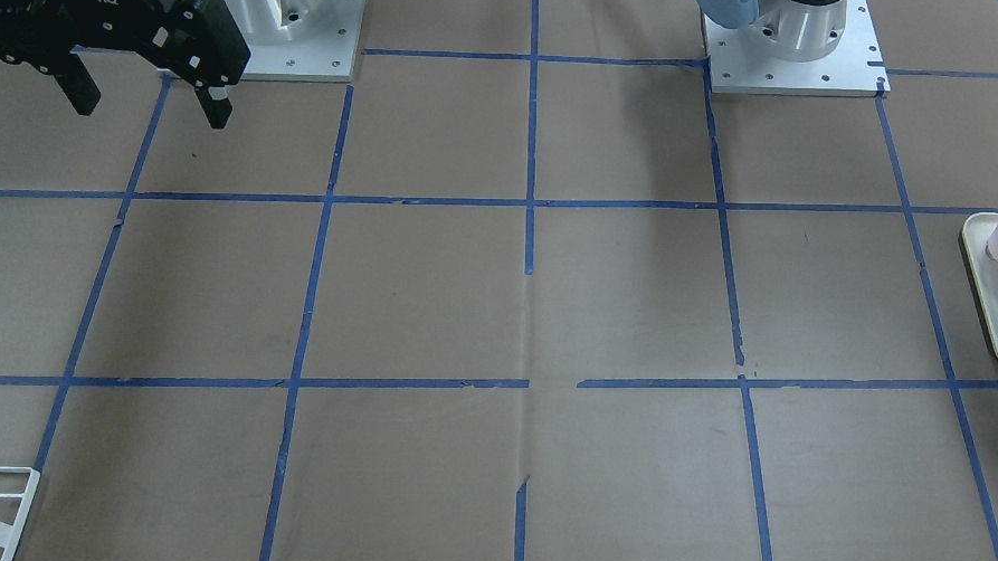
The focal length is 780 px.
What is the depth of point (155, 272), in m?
0.899
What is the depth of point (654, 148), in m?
1.026
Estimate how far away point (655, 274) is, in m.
0.932
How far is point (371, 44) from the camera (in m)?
1.089
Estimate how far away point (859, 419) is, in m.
0.853
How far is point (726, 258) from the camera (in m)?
0.943
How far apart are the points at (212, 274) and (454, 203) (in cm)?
28.9
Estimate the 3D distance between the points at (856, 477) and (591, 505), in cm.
28.0
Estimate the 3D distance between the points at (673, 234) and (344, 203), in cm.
40.4
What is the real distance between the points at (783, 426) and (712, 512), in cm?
12.4
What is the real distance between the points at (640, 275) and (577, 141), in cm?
21.5
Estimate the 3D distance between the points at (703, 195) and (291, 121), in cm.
54.5
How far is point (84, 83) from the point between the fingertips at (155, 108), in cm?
4.6
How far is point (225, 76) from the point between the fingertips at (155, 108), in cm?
8.7
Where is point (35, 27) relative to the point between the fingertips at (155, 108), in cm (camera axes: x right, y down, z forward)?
3.7, -0.4, -16.7
